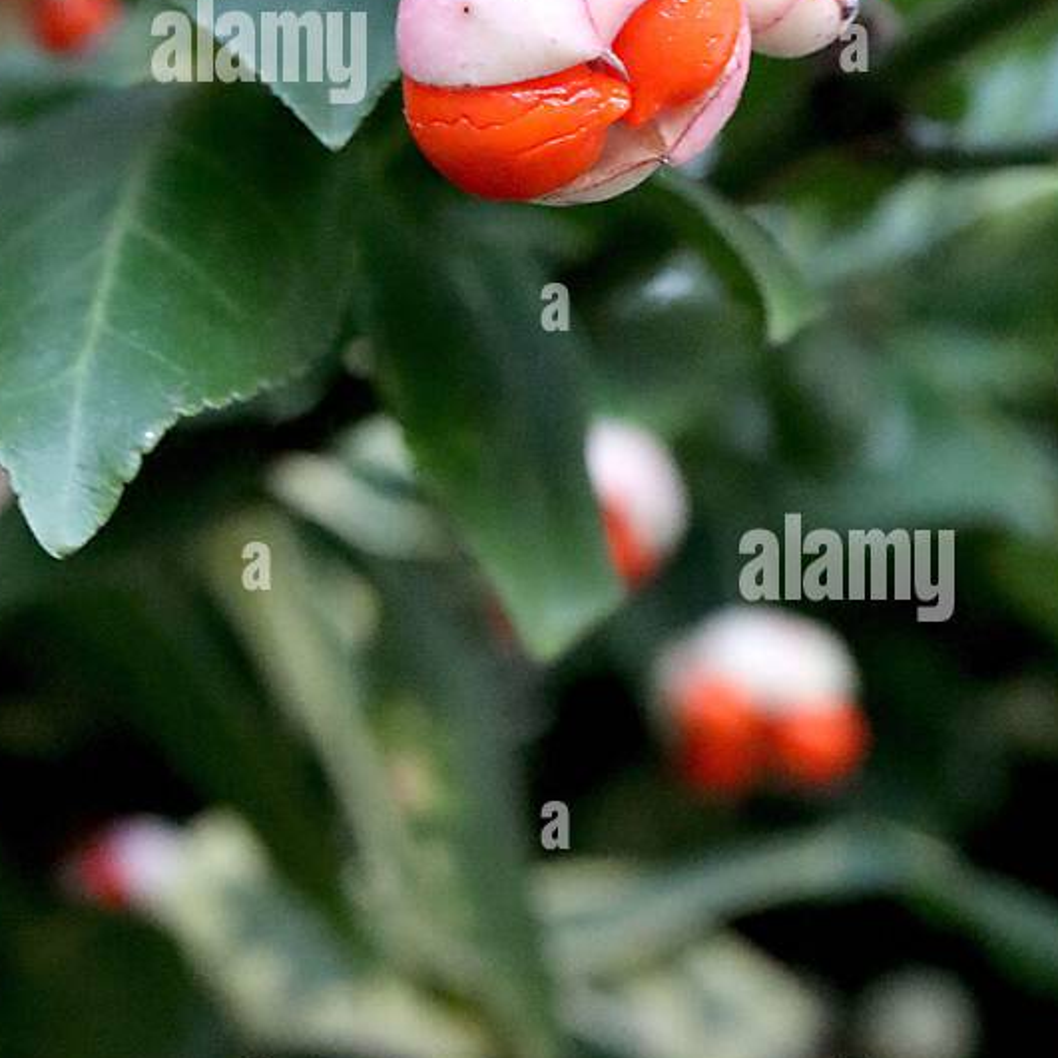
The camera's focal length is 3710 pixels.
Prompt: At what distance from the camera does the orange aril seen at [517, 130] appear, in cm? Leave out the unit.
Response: 11.8

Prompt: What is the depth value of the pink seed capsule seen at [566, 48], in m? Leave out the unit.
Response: 0.117

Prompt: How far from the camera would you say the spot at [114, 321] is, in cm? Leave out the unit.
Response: 13.5

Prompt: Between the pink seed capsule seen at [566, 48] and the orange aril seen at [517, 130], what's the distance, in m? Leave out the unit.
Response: 0.003

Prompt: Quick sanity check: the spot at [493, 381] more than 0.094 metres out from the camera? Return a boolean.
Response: True

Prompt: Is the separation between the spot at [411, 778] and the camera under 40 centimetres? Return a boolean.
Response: True

